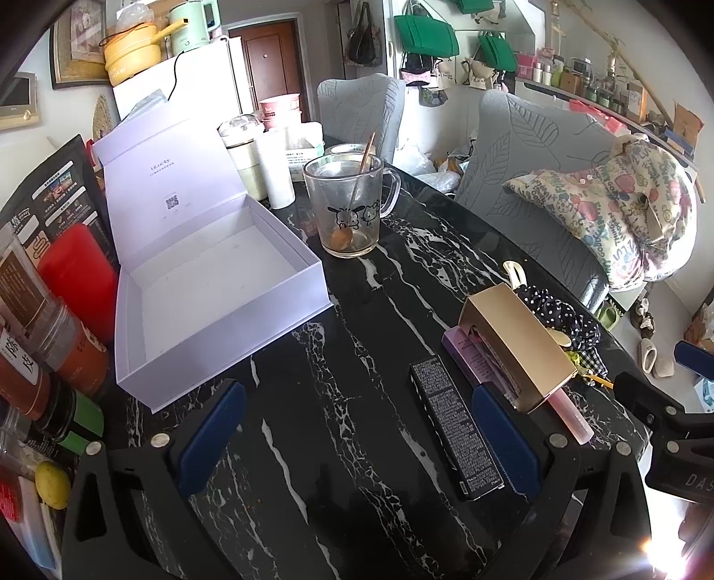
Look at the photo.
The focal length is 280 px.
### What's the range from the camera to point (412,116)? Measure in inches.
67.2 inches

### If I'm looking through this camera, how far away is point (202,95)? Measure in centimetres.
65.3 centimetres

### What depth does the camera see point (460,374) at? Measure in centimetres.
21.8 centimetres

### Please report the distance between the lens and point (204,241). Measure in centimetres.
35.7 centimetres

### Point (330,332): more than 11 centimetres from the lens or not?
yes

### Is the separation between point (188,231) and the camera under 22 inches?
yes

